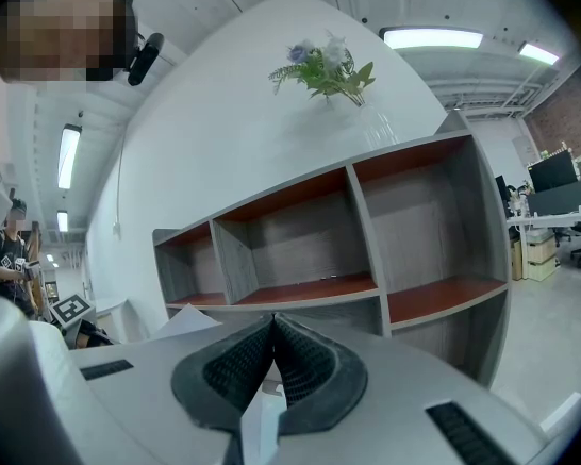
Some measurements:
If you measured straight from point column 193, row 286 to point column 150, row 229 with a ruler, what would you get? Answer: 46.2 centimeters
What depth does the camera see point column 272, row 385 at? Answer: 39.7 centimeters
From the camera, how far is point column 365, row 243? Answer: 29.5 centimeters
